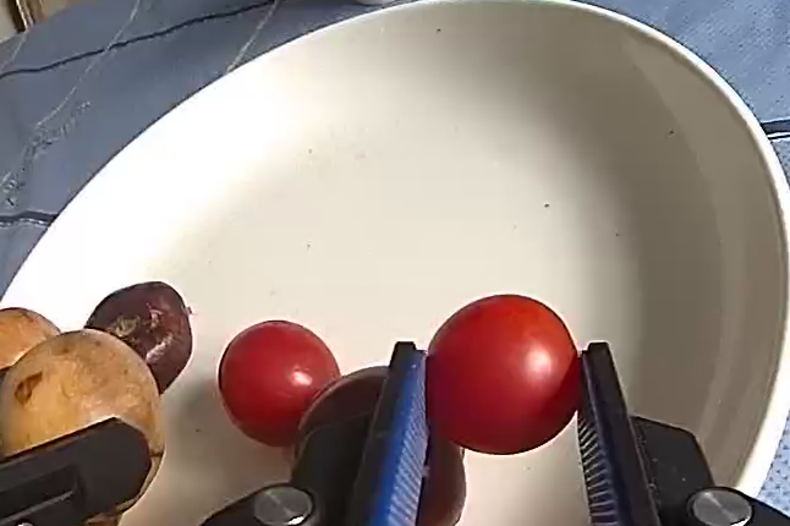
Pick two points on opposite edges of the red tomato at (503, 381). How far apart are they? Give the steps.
Real size ≈ 2.7 cm
Edges: (503, 295), (503, 455)
Size in the image = 455 − 295 = 160 px
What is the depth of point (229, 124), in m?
0.28
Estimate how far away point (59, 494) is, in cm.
11.7
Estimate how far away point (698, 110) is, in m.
0.19
